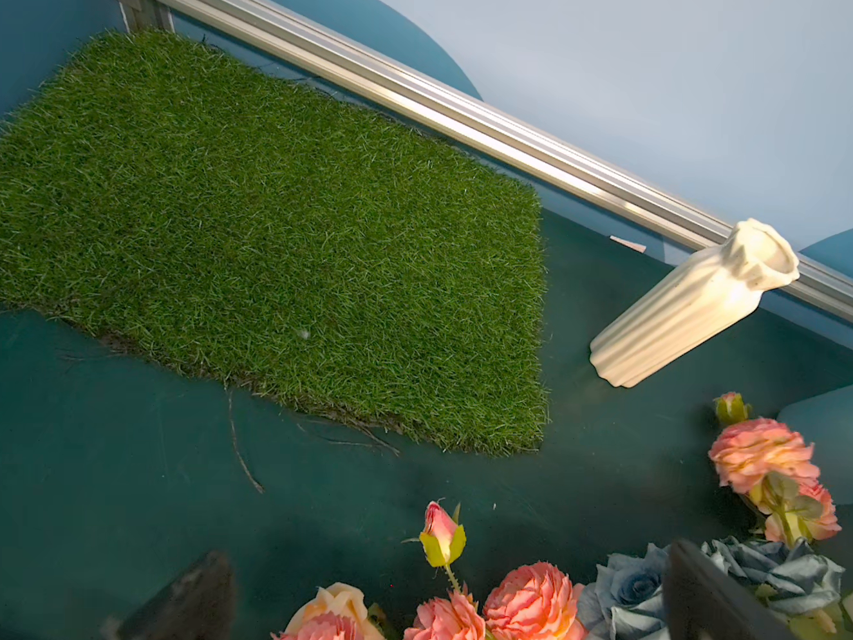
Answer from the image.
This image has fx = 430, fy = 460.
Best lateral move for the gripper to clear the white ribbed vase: left.
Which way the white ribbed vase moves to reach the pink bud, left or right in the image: left.
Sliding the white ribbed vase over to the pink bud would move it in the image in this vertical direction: down.
